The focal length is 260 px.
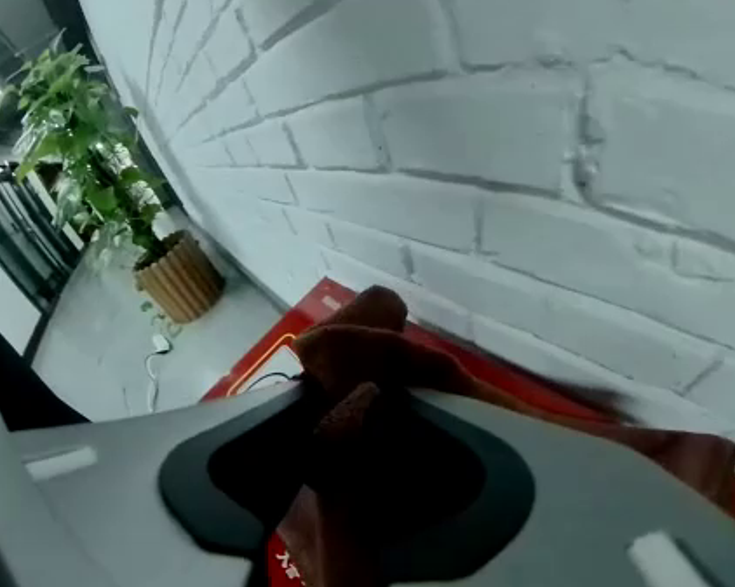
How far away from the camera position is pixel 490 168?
4.94 inches

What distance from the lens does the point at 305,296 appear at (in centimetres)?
24.9

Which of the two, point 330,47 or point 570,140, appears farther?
point 330,47

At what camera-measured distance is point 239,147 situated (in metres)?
0.334

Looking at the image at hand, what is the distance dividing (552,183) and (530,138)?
0.082ft

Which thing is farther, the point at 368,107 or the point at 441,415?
the point at 368,107

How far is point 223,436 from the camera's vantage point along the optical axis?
67mm

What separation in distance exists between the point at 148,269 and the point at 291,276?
93.0 cm

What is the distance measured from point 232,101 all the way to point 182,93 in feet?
0.823

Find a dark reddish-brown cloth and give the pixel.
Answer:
(364, 331)

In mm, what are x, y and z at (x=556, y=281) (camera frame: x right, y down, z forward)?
(117, -5, 143)

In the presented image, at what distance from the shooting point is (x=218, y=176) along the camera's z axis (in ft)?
1.722

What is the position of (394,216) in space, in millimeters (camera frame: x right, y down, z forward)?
(23, -64, 211)

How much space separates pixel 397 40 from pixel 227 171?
481 mm

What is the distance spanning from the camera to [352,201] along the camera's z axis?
238 mm

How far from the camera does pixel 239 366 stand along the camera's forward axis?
220mm

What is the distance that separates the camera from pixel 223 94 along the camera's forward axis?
0.838ft

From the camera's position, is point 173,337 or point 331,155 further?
point 173,337
